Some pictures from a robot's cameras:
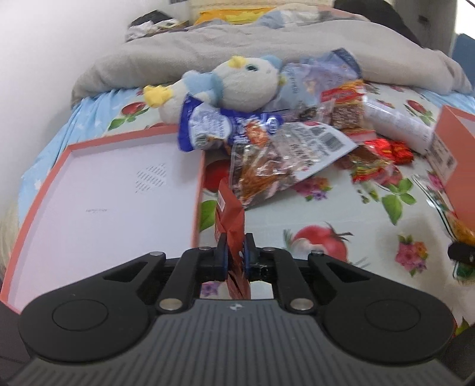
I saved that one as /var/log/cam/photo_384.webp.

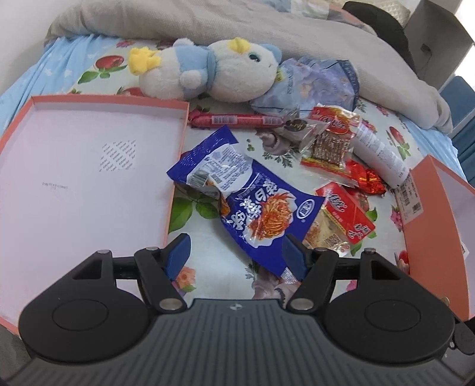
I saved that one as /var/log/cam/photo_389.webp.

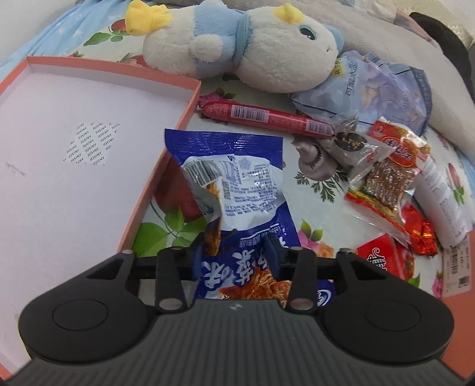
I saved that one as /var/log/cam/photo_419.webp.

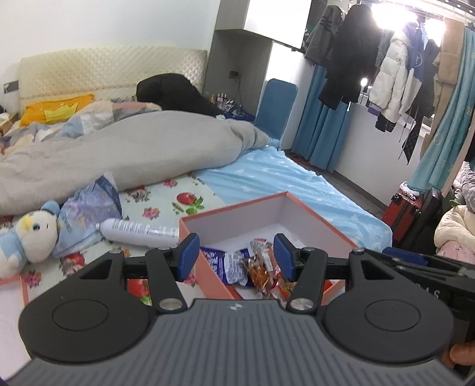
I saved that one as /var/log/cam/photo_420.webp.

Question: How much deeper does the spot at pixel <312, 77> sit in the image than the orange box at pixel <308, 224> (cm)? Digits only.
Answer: 168.0

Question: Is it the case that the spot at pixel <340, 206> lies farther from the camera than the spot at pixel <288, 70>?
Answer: no

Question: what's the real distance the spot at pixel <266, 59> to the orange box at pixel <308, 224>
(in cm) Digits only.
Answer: 181.7

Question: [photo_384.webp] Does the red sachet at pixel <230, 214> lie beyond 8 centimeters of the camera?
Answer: yes

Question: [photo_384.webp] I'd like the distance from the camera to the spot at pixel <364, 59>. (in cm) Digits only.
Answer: 49.6

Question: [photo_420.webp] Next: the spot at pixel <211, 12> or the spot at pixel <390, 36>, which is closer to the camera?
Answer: spot at pixel <390, 36>

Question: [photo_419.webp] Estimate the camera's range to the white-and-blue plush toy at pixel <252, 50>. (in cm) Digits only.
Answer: 19.7

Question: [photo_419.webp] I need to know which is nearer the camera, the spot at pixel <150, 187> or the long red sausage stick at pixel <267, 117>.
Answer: spot at pixel <150, 187>

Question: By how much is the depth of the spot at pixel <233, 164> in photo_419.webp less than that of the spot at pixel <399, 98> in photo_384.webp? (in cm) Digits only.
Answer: 32.1

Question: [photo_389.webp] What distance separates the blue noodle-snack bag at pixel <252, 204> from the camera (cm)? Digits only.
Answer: 26.2

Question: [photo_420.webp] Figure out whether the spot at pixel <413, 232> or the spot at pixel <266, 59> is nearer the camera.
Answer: spot at pixel <413, 232>

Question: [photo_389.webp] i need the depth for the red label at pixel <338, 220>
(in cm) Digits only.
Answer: 29.4

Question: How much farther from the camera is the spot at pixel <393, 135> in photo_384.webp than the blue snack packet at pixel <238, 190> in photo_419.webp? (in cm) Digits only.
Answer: 19.4

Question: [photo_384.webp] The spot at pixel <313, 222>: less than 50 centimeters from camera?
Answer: yes

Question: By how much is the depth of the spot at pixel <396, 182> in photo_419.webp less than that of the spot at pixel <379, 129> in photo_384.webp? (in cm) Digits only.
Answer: 12.2

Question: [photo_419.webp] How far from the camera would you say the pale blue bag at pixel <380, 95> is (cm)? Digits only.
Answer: 26.0

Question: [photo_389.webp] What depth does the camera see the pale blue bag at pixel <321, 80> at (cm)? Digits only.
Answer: 38.7

